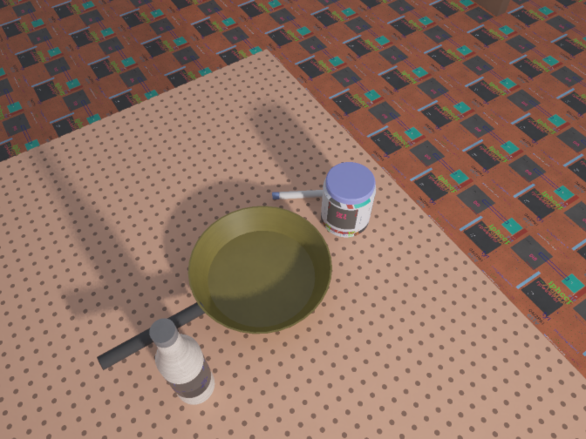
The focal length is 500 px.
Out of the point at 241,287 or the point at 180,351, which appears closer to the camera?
the point at 180,351

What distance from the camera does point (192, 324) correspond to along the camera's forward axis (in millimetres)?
820

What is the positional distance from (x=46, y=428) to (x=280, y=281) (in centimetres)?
41.9

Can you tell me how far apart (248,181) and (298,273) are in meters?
0.226

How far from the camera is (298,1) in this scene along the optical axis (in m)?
2.642

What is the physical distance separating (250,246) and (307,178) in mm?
189

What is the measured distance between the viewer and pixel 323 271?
84.5cm

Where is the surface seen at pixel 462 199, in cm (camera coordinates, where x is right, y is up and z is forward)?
(64.9, 7.5, 193.2)

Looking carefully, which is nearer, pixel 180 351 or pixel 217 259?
pixel 180 351

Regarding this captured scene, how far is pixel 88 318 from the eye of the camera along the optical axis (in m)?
0.826

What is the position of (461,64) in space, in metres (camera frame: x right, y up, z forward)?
(0.788, 0.723, 2.357)

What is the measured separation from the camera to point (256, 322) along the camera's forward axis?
81.8 centimetres

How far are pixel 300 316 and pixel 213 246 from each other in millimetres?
205

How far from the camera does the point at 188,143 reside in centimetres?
103.9

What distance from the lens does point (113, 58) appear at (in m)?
2.398

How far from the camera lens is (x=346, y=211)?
0.836 m

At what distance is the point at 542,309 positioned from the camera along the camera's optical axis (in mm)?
1686

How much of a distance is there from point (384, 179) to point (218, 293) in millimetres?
393

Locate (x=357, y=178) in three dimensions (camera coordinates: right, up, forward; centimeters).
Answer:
(10.8, 6.8, 83.8)

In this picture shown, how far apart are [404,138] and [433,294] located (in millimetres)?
1361
